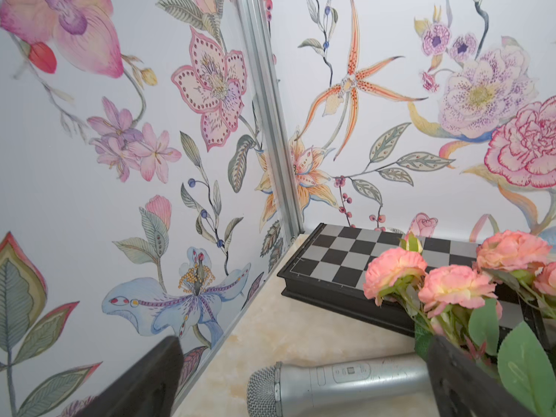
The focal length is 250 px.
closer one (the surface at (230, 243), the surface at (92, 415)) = surface at (92, 415)
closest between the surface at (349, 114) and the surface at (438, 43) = surface at (438, 43)
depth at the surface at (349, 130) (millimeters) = 460
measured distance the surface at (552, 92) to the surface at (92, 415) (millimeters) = 518
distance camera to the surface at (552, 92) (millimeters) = 301
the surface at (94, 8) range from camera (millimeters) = 279
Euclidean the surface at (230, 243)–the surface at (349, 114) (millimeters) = 306
